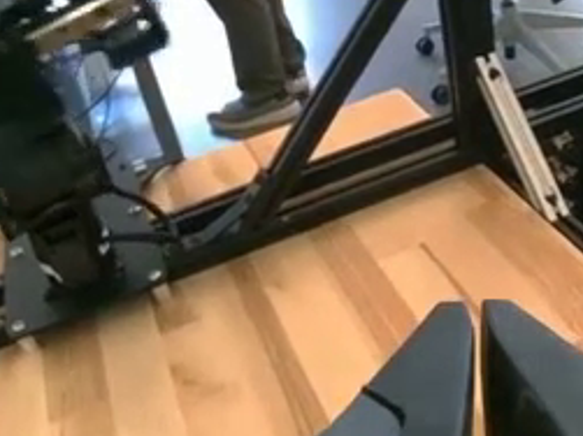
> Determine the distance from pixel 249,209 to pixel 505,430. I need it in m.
0.568 metres
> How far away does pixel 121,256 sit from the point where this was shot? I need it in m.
0.647 metres
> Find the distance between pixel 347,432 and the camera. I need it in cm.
6.7 centimetres
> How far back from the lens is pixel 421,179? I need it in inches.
26.9 inches
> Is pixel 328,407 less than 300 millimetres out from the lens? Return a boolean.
False
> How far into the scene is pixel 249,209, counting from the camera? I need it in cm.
64.9 centimetres
